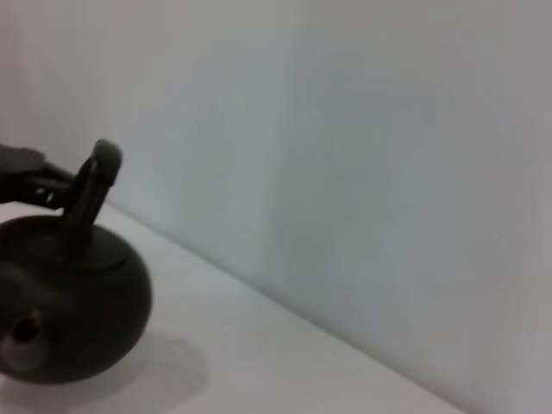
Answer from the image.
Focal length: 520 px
Prompt: How far is the pale wall at (345, 130) from the teapot at (70, 301), in mm? Return JSON.
Response: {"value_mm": 273}

Prompt: What is the depth value of the pale wall at (345, 130), in mm? Return JSON.
Response: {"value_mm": 475}

Prompt: Estimate how far from the lens the teapot at (70, 301) is. (in mm) Return JSON.
Response: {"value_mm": 321}

Prompt: What's the camera depth reading for the point at (299, 292), in mm? Return JSON.
Response: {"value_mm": 549}

Prompt: please estimate depth for the point at (5, 394)
(in mm) Return JSON.
Response: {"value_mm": 381}

